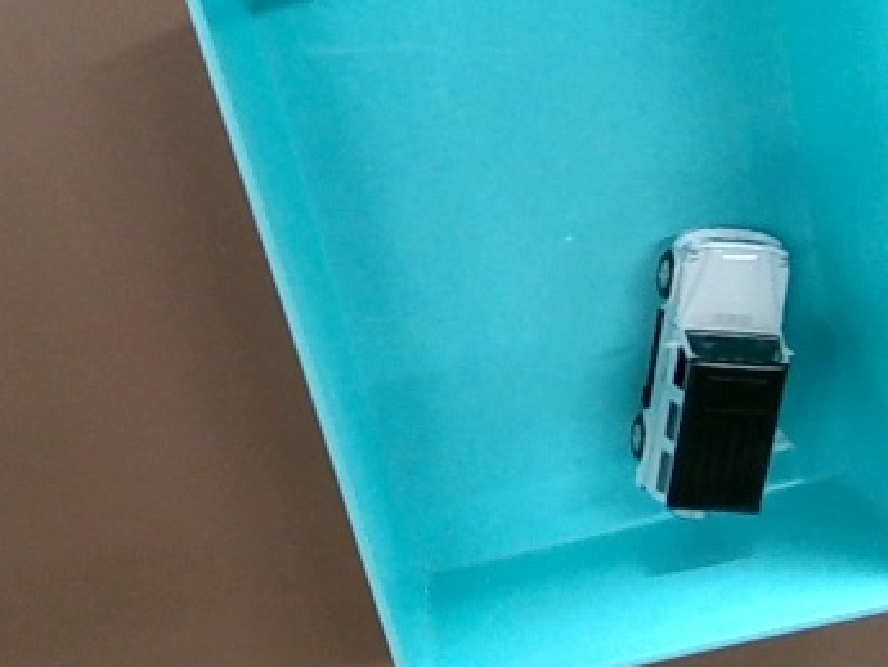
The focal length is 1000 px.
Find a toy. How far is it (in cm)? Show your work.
Location: (706, 423)
Edge pixels: (691, 513), (737, 231)
Size in the image = √((737 - 691)² + (513 - 231)²) = 286 px
True size ≈ 12.8 cm
Distance from the camera = focal length · true size / size in the image = 1000 · 12.8 / 286 = 44.8 cm
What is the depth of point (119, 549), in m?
0.52
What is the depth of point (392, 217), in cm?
46.3
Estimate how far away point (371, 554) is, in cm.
41.5
